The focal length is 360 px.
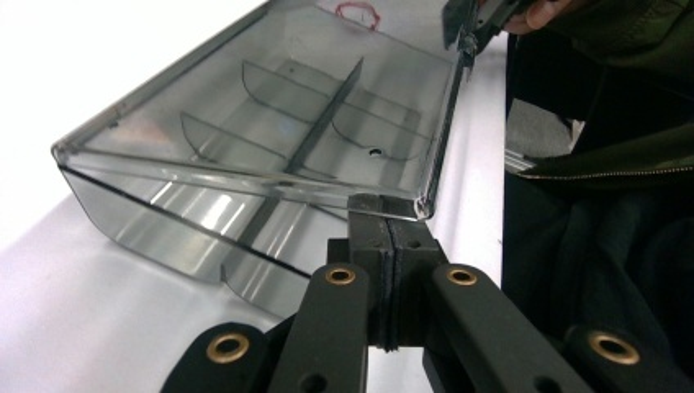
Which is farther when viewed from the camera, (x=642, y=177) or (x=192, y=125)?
(x=642, y=177)

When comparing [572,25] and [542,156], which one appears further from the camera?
[542,156]

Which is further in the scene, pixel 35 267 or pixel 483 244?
pixel 483 244

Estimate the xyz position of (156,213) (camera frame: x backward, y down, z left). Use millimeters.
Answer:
(-117, 6, 63)

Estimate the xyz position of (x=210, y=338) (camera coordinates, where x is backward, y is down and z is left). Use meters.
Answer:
(-0.057, 0.023, 0.022)

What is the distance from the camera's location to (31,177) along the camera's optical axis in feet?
0.534

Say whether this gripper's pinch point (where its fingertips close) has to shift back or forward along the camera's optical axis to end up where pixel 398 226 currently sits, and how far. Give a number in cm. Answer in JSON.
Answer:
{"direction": "back", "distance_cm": 2.2}

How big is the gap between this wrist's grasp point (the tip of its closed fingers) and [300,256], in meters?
0.069

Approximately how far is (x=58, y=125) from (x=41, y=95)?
0.086 ft

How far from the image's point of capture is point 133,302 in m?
0.140

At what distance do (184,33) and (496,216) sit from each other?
0.257 m

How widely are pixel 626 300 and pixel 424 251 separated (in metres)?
0.208

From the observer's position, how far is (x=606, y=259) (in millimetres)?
237

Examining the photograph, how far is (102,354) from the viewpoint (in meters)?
0.127

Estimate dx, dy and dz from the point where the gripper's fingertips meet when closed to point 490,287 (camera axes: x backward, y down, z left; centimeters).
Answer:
(4.5, 1.1, -1.7)

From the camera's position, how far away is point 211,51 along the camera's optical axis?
178mm

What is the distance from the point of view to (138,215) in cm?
12.3

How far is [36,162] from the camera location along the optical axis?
16.8 centimetres

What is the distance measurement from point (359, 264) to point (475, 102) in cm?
26.3

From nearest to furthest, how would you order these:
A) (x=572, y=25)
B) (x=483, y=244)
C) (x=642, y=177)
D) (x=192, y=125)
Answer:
(x=192, y=125) → (x=483, y=244) → (x=642, y=177) → (x=572, y=25)

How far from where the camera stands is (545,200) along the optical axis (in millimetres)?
337

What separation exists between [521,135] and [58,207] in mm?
1608

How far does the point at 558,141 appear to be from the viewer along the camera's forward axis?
1.524m

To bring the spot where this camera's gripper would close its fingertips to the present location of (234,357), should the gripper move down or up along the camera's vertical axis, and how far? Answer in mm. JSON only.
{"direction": "down", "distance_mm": 18}

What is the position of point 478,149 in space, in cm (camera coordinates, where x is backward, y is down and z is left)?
(-25.7, -3.4, -9.7)

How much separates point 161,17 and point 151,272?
218mm

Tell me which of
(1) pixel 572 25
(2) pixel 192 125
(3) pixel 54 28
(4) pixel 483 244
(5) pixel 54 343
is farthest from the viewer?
(1) pixel 572 25
